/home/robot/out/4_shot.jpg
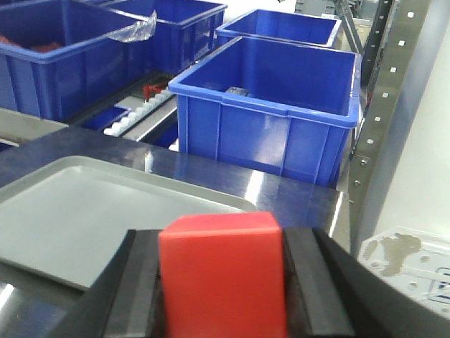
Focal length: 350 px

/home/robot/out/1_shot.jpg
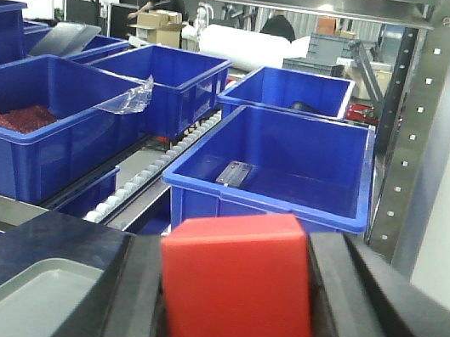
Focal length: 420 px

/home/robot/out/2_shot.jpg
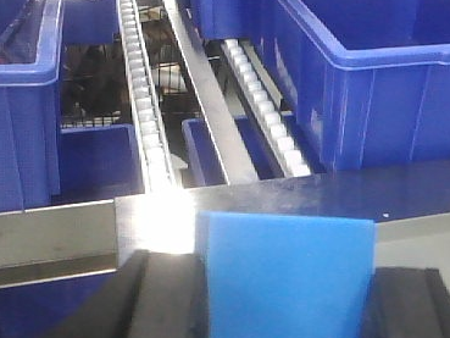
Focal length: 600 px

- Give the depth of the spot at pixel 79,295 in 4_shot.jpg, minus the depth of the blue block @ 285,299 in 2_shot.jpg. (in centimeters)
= 29.0
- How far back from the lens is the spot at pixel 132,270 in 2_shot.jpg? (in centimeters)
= 11.3
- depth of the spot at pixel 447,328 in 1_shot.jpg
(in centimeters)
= 6.9
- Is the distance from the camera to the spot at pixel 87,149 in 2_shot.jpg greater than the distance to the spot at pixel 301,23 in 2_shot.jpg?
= Yes.
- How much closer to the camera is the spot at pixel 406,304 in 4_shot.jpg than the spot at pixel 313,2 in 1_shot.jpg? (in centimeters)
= 56.3
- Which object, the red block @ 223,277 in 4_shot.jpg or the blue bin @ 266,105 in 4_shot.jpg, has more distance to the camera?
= blue bin
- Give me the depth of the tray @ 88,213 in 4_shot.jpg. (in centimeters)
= 53.1
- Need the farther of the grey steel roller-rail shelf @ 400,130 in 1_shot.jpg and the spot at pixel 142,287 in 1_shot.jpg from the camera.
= grey steel roller-rail shelf @ 400,130 in 1_shot.jpg
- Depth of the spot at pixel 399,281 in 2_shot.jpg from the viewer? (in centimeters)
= 11.0
